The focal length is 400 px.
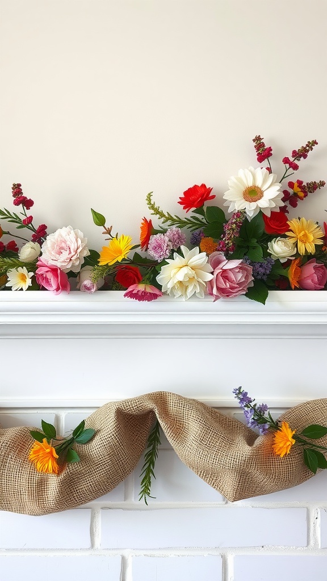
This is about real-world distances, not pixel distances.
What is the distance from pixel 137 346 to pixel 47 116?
0.48 metres

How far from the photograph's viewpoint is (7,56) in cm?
77

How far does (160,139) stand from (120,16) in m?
0.24

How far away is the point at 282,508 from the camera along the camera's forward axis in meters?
0.79

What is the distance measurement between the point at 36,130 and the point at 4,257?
0.26 metres

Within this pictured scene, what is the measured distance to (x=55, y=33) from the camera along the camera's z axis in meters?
0.76

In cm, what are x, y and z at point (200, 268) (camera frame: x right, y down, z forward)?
(6, -4, 67)

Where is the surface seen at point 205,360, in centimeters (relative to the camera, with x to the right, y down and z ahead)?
(8, 14, 77)

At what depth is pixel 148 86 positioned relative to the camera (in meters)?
0.77

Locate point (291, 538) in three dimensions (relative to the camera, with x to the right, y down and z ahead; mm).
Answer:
(253, 490, 787)

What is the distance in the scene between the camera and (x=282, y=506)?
0.79 m

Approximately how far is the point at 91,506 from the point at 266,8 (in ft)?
3.37

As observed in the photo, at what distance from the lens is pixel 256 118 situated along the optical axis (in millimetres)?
770

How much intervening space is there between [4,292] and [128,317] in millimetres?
217

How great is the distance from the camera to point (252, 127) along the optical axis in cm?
77

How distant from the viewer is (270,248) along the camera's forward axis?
2.31 feet

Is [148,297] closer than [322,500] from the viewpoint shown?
Yes

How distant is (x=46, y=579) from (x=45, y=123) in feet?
2.92

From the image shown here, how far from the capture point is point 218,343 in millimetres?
767
